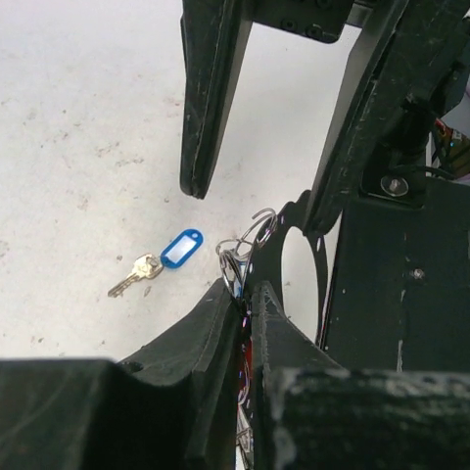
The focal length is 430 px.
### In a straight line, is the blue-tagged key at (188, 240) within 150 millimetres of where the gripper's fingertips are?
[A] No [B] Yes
[A] No

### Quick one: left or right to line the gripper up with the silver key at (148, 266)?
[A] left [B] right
[A] left

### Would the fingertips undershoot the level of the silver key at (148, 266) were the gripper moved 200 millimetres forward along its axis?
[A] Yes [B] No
[B] No

